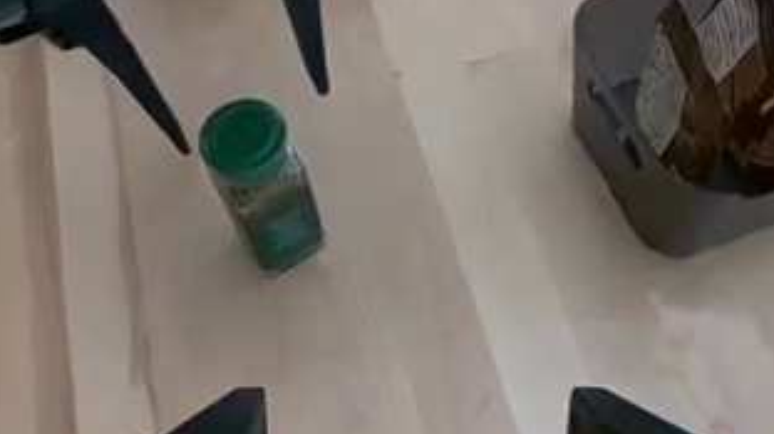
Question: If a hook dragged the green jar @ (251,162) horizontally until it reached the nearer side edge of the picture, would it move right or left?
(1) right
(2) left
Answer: 2

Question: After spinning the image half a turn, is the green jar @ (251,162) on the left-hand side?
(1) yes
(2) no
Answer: 2

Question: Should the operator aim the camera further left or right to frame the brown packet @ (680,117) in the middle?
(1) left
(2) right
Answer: 2

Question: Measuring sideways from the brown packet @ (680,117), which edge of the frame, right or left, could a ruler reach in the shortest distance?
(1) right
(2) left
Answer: 1

